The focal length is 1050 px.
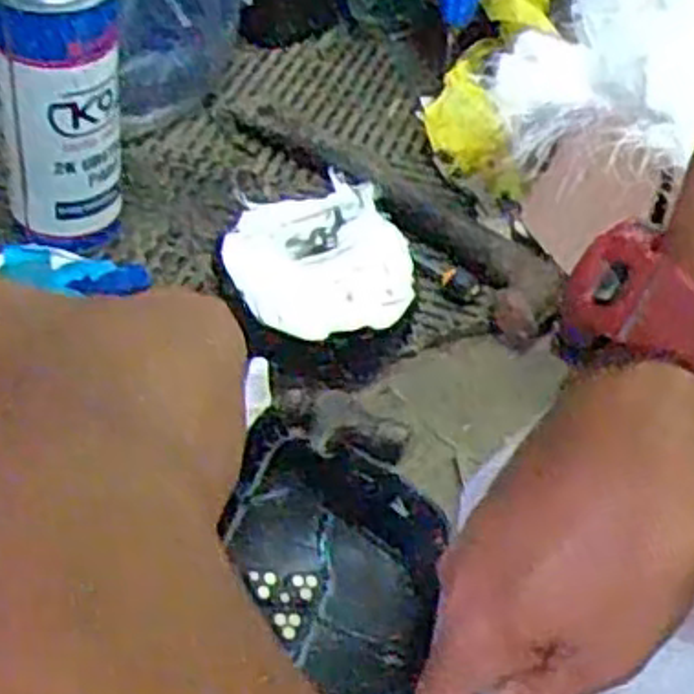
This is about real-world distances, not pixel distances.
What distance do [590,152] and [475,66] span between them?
27.8 cm

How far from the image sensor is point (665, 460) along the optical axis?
31.0 cm

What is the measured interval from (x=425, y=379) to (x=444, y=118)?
25.7 centimetres

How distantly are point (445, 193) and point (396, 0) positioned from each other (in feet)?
0.831

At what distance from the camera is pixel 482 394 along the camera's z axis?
73.5 cm

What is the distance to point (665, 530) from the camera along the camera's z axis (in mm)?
310

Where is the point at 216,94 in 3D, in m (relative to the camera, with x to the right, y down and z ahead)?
(-0.113, -0.219, 0.908)

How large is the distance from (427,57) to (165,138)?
0.271m

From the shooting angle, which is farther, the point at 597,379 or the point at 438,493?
the point at 438,493

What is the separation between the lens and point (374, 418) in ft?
2.245

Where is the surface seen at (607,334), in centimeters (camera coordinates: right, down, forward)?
(8.0, -0.4, 32.2)

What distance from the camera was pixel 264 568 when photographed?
0.590m

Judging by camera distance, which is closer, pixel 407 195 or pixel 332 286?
pixel 332 286

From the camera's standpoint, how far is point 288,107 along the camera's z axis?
91.1 centimetres

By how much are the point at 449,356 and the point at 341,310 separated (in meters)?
0.105

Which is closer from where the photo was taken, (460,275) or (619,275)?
(619,275)

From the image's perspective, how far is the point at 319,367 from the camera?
69.7 cm

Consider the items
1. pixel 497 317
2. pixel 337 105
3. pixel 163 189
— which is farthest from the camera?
pixel 337 105

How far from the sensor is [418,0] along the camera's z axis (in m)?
1.008

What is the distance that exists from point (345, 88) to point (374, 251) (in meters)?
0.298

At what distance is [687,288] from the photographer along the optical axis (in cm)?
31.1

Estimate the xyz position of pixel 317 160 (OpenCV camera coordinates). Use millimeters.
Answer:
(-25, -156, 876)

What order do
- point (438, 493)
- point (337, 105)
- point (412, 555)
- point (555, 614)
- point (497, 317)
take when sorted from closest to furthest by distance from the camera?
point (555, 614) < point (412, 555) < point (438, 493) < point (497, 317) < point (337, 105)
